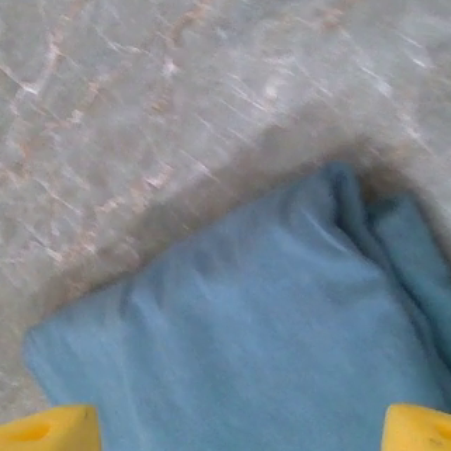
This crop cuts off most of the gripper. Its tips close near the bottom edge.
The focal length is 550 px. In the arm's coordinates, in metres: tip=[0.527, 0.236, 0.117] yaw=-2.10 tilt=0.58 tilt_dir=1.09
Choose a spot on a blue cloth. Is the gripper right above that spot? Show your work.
Blue cloth: pixel (240, 367)
Where the gripper would land: (398, 239)
Gap right in the image ≈ -0.040 m
Gap up in the image ≈ -0.051 m
Image right, in the arm's axes = (cos(yaw), sin(yaw)) = (cos(-2.10), sin(-2.10)) = (-0.505, -0.863)
Image up, in the arm's axes = (-sin(yaw), cos(yaw)) = (0.863, -0.505)
Move = gap right × image right + gap up × image up = -0.040 × (-0.505, -0.863) + (-0.051) × (0.863, -0.505) = (-0.024, 0.060) m
Target = tip + move = (0.527, 0.236) + (-0.024, 0.060) = (0.503, 0.296) m
Length of the move = √((-0.024)² + 0.060²) = 0.065 m
Lined up (within 0.02 m)? 0.065 ≥ 0.02, so no
